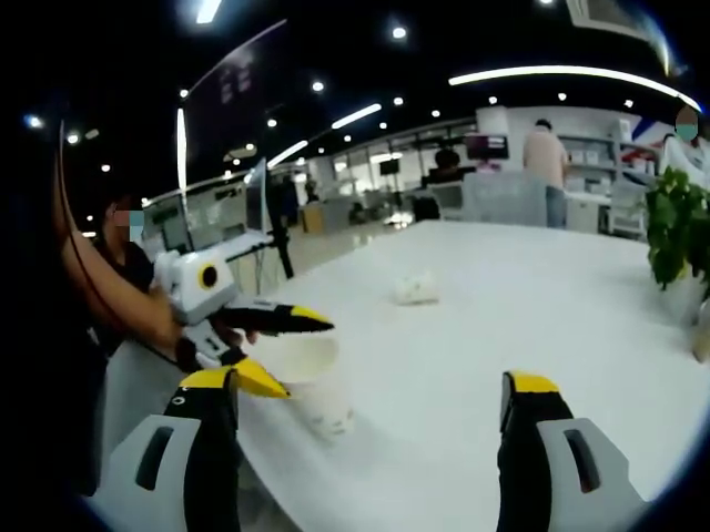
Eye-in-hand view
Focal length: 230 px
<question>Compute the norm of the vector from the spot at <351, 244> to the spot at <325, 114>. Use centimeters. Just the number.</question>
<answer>280.9</answer>
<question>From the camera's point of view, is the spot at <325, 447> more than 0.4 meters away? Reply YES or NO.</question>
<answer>NO</answer>
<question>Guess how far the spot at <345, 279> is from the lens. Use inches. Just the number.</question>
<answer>25.9</answer>
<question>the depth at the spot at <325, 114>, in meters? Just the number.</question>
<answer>4.028</answer>
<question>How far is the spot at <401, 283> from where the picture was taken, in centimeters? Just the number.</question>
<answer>46.3</answer>
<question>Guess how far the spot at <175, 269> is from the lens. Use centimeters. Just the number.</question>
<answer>17.8</answer>
